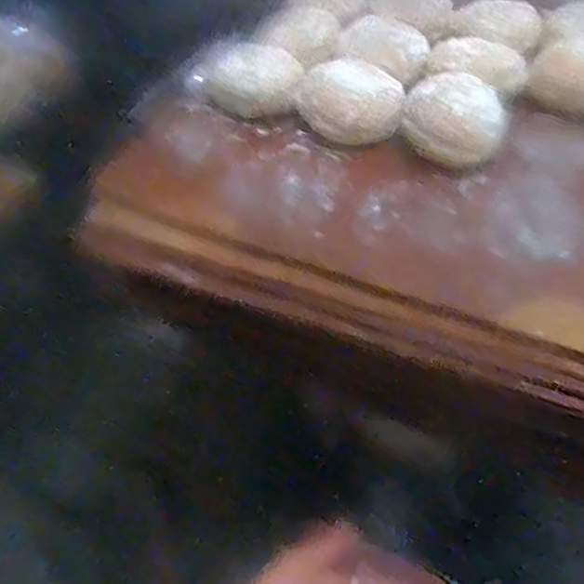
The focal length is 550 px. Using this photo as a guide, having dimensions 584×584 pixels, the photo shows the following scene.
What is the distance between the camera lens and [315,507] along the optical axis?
15.47 inches

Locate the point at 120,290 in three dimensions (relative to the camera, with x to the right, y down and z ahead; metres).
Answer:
(-0.109, -0.001, 0.349)

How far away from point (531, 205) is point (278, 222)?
0.625ft

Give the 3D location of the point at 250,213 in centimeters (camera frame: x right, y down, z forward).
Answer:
(-3.1, -5.8, 40.6)

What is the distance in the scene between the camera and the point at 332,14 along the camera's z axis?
1.792 ft

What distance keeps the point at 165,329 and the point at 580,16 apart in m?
0.513

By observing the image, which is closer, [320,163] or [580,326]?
[580,326]

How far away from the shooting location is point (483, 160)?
1.405 feet

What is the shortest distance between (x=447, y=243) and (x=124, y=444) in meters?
0.264

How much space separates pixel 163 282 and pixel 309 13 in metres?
0.330

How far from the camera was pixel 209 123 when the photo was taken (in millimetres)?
495

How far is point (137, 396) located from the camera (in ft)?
1.195

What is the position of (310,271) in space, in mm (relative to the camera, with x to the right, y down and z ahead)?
(13, -15, 387)

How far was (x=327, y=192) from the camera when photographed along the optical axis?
424 millimetres

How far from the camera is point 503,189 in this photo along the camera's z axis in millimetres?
424

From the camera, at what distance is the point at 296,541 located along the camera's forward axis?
0.390 metres

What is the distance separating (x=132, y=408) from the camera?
0.363m

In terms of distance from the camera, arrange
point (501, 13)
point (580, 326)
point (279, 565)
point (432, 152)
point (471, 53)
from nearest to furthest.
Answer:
point (580, 326)
point (279, 565)
point (432, 152)
point (471, 53)
point (501, 13)

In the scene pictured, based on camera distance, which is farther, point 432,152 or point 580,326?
point 432,152

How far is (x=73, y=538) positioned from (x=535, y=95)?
514 mm

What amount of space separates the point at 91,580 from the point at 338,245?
275mm

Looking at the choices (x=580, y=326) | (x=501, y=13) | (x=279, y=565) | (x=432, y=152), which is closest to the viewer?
(x=580, y=326)

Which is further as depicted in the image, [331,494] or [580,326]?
[331,494]
